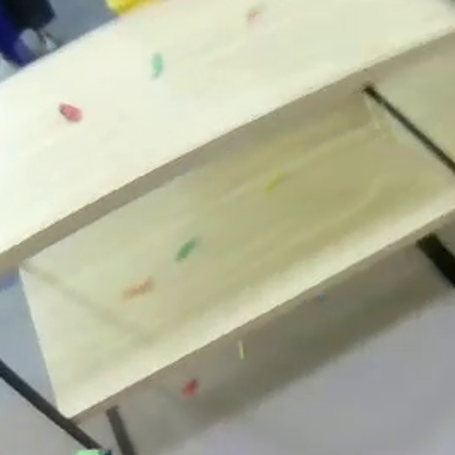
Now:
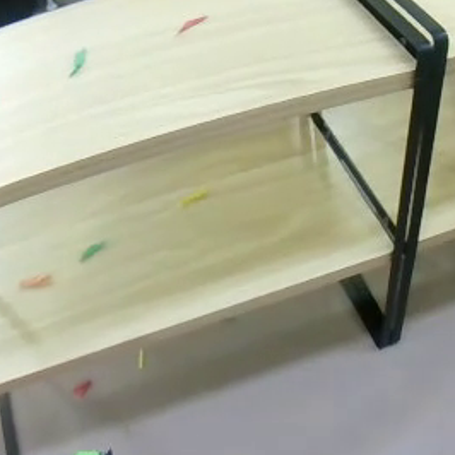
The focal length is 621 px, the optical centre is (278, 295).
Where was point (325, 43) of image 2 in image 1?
[387, 9]
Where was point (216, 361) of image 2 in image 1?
[315, 338]
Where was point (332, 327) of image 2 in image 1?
[421, 286]
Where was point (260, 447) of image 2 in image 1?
[376, 410]
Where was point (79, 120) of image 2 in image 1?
[177, 114]
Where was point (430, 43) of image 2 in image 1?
out of view
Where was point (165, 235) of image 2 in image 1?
[253, 221]
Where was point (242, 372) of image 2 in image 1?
[342, 343]
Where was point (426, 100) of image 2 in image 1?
out of view
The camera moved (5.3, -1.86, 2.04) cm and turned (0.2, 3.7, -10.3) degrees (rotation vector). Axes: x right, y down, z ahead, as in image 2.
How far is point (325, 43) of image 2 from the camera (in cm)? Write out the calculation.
In image 1: (387, 9)
Lens distortion: too large to triangulate
Depth: about 37.7 cm
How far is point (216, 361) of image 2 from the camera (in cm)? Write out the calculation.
In image 1: (315, 338)
Lens distortion: small
Corrected for the turn = (315, 338) rotated by (-0.2, -3.7, 10.3) degrees = (267, 342)
Disparity in x = 267 - 216 = 51 px
Pixels from centre = 267 - 278 = -11 px
Depth = (focal length * move right - pixels from centre * move ahead) / disparity = (621 * 5.3 - (-11) * 2.04) / 51 = (3291.3 - (-22.44)) / 51 = 3313.74 / 51 = 65.0 cm
